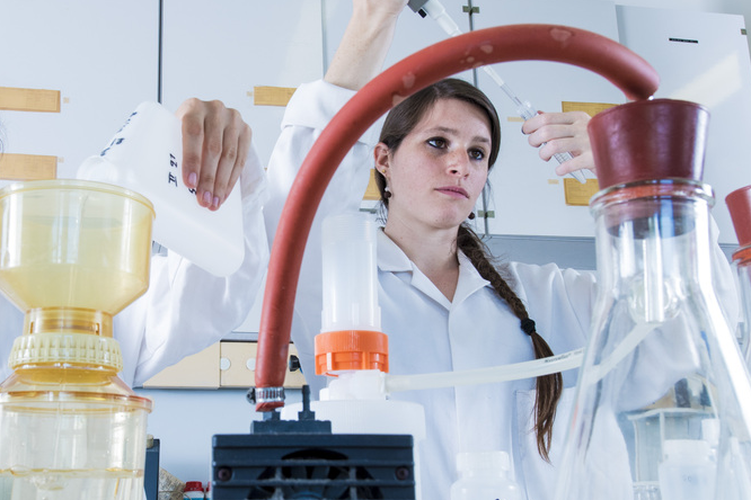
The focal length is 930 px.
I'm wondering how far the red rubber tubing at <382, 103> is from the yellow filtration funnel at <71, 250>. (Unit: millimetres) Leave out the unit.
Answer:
191
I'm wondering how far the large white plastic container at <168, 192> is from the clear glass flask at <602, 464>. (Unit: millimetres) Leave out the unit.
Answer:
425
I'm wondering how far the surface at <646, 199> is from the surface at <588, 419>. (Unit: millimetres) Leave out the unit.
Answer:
106
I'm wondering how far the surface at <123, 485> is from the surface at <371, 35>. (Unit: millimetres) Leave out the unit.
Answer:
601
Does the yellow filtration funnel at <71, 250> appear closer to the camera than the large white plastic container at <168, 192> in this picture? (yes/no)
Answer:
Yes
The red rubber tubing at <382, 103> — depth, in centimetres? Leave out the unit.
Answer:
51.2
